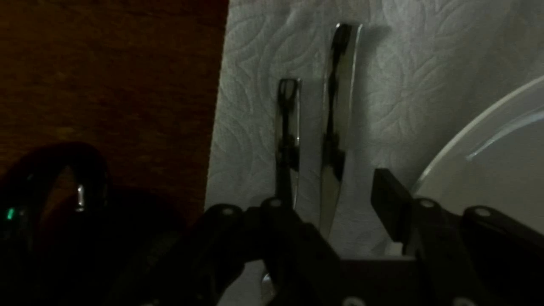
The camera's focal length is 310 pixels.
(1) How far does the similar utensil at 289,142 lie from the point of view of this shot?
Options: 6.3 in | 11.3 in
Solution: 6.3 in
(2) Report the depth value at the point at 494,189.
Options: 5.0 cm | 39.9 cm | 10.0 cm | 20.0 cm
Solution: 20.0 cm
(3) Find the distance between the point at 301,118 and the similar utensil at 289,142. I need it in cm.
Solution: 1.4 cm
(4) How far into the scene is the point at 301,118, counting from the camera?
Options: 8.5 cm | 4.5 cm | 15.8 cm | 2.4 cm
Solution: 15.8 cm
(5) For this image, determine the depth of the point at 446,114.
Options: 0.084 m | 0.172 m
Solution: 0.172 m
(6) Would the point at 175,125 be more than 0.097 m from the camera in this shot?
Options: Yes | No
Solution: Yes
